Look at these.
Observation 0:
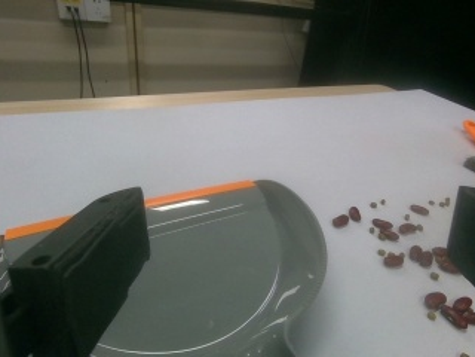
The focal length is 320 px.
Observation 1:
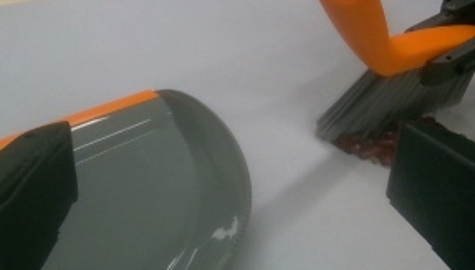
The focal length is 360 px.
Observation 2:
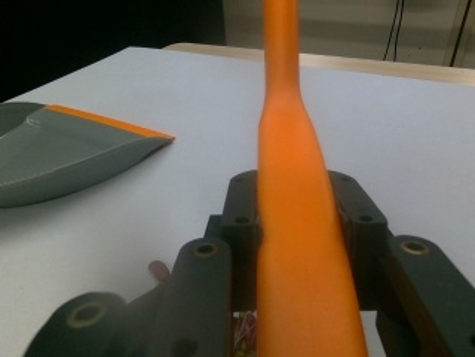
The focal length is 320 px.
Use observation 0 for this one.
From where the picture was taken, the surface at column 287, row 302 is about 19 cm away.
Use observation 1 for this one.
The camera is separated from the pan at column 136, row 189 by 20 cm.
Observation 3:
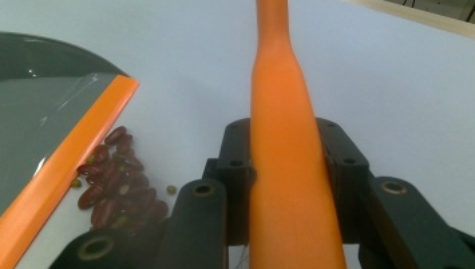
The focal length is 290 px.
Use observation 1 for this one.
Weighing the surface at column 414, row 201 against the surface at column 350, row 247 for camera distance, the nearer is the surface at column 414, row 201.
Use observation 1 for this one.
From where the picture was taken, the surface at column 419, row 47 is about 23 cm away.
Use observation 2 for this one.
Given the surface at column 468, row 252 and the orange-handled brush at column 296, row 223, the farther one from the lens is the surface at column 468, row 252.
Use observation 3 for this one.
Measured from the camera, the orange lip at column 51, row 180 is 16 cm away.
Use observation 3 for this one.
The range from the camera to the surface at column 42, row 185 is 16 cm.
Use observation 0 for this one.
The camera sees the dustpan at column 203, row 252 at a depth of 21 cm.
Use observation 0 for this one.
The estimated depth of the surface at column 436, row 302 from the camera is 19 cm.
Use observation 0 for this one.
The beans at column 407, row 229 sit 25 cm from the camera.
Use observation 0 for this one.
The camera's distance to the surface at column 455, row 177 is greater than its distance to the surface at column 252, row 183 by 7 cm.
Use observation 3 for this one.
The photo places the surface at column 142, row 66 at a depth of 24 cm.
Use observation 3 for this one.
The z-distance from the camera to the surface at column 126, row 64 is 25 cm.
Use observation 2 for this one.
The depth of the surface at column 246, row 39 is 149 cm.
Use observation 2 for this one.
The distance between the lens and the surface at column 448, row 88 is 29 cm.
